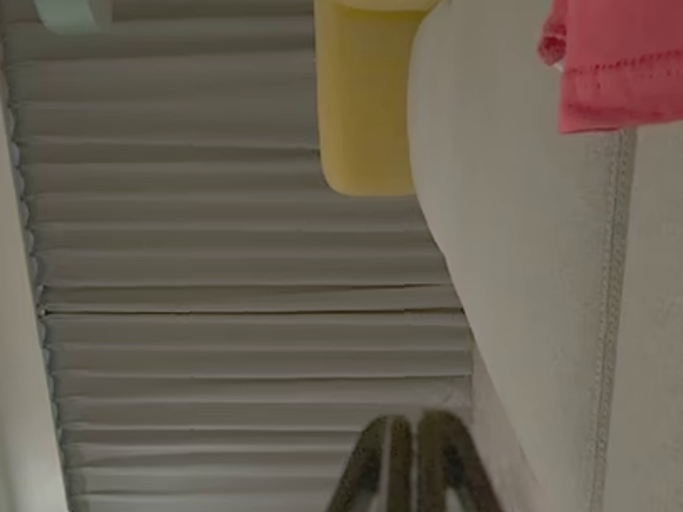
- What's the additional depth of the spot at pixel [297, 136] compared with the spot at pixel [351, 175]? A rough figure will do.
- 3 feet
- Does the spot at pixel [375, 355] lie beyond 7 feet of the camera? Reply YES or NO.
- YES
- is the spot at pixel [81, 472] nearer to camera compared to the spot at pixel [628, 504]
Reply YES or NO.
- NO
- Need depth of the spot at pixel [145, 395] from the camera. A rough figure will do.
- 13 feet
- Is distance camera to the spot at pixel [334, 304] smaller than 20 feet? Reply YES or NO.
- YES
